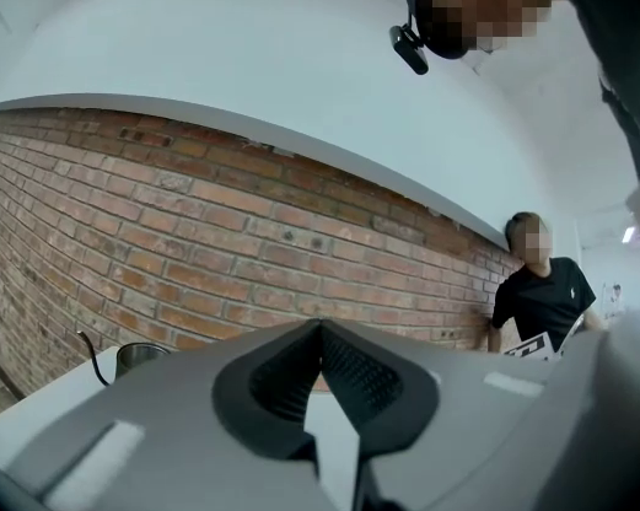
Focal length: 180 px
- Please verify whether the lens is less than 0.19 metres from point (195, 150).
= no
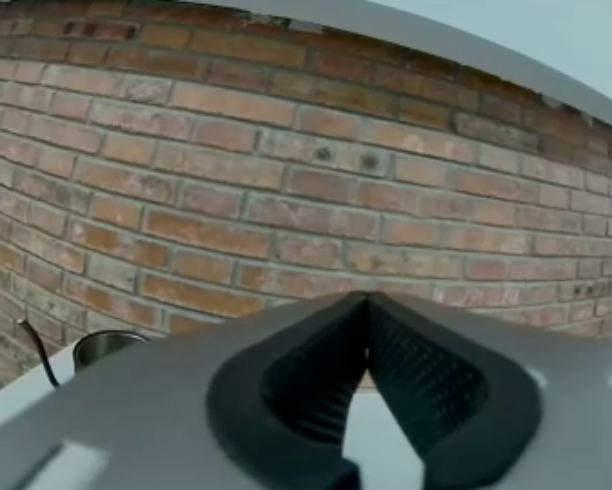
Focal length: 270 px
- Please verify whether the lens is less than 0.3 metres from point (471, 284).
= no
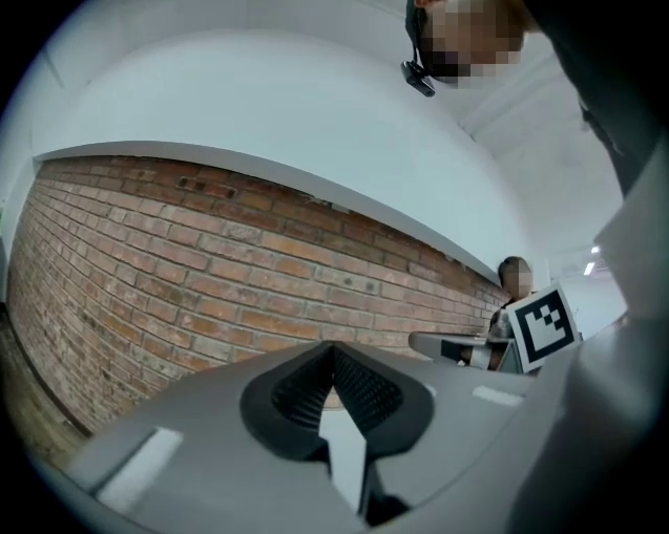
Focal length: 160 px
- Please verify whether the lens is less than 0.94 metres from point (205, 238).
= yes
